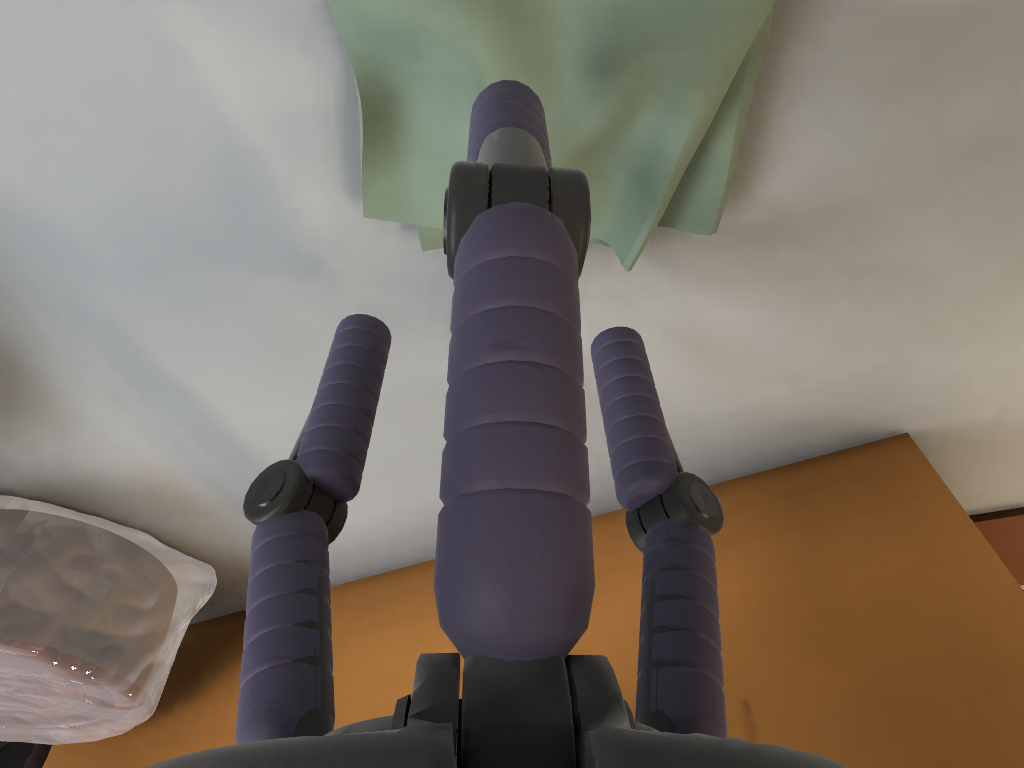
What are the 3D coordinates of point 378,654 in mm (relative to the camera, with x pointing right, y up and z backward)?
(-59, -119, -252)

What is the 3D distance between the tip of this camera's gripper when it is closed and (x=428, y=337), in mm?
60

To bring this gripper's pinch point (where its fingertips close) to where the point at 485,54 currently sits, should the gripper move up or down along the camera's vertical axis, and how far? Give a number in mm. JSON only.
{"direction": "up", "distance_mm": 48}

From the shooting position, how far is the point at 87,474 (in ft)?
0.750

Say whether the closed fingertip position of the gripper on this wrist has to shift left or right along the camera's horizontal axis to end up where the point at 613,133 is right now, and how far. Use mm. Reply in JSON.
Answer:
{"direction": "right", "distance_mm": 27}

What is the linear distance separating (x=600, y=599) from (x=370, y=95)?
191mm

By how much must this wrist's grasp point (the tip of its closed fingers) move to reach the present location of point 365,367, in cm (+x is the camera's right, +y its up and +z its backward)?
(-3.0, -1.4, -0.3)

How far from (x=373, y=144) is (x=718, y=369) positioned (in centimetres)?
13.2

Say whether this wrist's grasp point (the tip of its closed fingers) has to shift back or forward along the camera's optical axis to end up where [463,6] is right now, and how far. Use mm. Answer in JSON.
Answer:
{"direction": "back", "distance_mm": 19}

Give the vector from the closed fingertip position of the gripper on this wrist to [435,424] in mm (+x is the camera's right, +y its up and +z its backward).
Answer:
(-25, -33, -84)

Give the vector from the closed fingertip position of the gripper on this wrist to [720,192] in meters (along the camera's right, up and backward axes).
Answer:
(0.055, 0.029, -0.011)

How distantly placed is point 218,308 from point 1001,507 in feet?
1.088

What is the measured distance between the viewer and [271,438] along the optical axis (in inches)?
8.53

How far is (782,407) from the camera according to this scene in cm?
21.1

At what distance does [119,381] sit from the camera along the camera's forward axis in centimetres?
19.5

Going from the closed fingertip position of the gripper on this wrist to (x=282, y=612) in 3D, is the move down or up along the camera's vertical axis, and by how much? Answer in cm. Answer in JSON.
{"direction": "down", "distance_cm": 5.5}

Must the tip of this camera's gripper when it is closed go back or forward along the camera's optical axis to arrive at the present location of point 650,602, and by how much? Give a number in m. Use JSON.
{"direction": "back", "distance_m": 0.027}

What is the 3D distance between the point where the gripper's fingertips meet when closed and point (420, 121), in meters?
0.047

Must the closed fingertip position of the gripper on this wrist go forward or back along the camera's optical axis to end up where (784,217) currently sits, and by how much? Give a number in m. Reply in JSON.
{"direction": "forward", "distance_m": 0.030}

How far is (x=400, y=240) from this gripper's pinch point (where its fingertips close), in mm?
48
